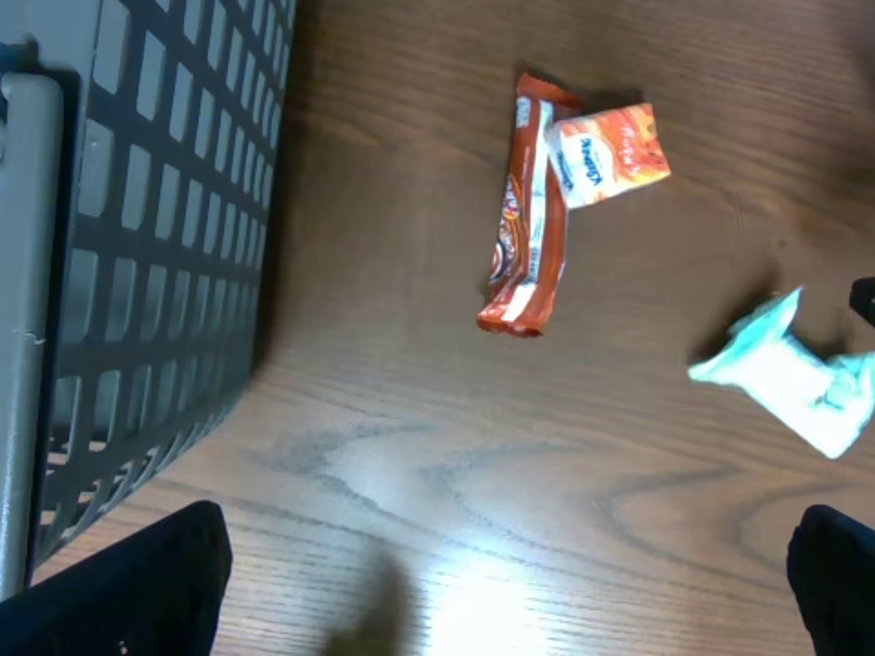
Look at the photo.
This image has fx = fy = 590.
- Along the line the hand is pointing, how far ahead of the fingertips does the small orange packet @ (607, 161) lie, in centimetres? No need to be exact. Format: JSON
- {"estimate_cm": 30}
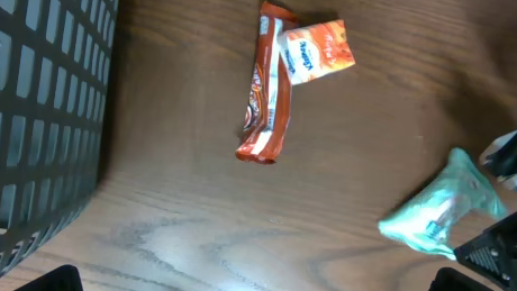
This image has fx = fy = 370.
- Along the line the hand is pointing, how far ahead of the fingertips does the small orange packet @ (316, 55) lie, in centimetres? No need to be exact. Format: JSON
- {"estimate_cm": 30}
